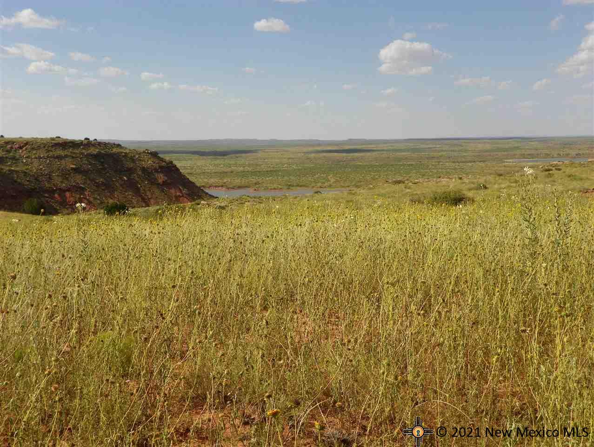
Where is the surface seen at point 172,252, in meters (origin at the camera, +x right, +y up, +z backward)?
(-1.58, -0.36, -5.47)

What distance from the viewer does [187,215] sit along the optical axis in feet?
32.7

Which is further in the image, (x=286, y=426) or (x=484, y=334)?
(x=484, y=334)

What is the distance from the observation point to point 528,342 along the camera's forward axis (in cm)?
329

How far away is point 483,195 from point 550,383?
1563cm

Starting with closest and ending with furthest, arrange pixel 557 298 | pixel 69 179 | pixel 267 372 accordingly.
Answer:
pixel 267 372 < pixel 557 298 < pixel 69 179

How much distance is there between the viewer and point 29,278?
453 centimetres

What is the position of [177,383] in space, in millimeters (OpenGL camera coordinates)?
(-839, -1126, -3039)

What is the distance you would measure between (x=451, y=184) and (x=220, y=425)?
22.8 m

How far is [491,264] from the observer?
4.65 m

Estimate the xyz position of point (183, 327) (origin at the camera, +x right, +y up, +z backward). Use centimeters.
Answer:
(-99, -91, -378)

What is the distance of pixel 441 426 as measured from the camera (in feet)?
8.27

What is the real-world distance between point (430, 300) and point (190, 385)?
8.26 feet

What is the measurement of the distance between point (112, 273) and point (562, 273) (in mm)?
4791

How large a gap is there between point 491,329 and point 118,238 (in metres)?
5.45

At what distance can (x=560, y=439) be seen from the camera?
2.12m

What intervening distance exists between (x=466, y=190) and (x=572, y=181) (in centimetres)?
465

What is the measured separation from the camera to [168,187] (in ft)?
131

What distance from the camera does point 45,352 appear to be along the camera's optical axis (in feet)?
10.1

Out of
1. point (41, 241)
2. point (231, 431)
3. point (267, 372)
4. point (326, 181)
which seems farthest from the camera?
point (326, 181)

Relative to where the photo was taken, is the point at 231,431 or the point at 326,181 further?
the point at 326,181

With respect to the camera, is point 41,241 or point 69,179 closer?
point 41,241

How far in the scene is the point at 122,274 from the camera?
14.4 ft
